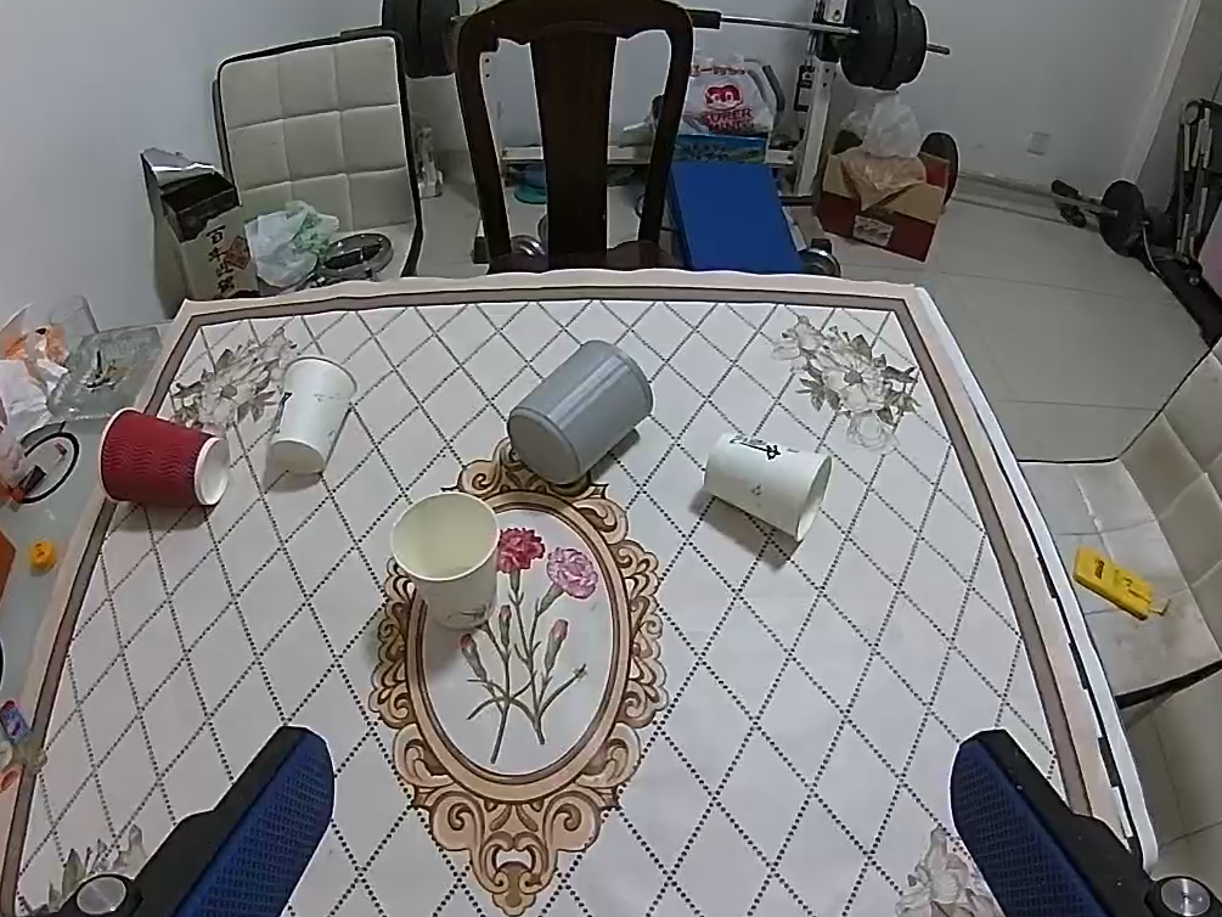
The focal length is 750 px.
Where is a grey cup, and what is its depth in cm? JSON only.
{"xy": [579, 422], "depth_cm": 58.9}
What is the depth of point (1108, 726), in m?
0.51
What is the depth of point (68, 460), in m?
0.63
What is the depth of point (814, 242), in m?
2.13
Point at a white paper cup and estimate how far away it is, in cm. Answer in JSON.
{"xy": [308, 416], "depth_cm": 60.3}
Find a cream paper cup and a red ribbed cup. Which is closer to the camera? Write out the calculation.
Cream paper cup: pixel (448, 556), depth ≈ 49.8 cm
Red ribbed cup: pixel (162, 459), depth ≈ 55.2 cm
Comparison: 49.8 < 55.2
Closer to the camera: cream paper cup
